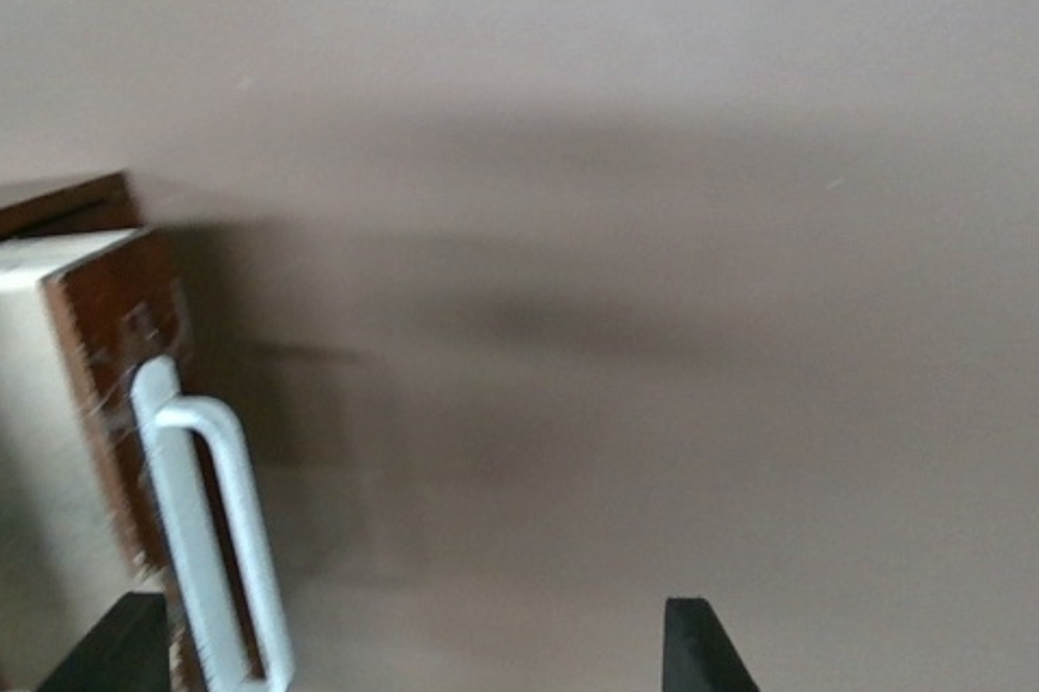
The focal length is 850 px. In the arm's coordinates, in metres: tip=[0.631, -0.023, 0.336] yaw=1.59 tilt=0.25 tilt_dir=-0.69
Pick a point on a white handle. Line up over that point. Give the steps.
White handle: at (168, 414)
Going straight down, the gripper lands at: (541, 188)
Gap right in the image: about -0.154 m
Gap up in the image: about -0.074 m
Image right, in the arm's axes = (cos(yaw), sin(yaw)) = (cos(1.59), sin(1.59)) = (-0.019, 1.000)
Image up, in the arm's axes = (-sin(yaw), cos(yaw)) = (-1.000, -0.019)
Move = gap right * image right + gap up * image up = -0.154 * (-0.019, 1.000) + (-0.074) * (-1.000, -0.019) = (0.077, -0.153) m
Goal = tip + move = (0.631, -0.023) + (0.077, -0.153) = (0.708, -0.176) m
Distance to move = sqrt(0.077^2 + (-0.153)^2) = 0.171 m
Lined up already (within 0.02 m)? 0.171 >= 0.02, so no
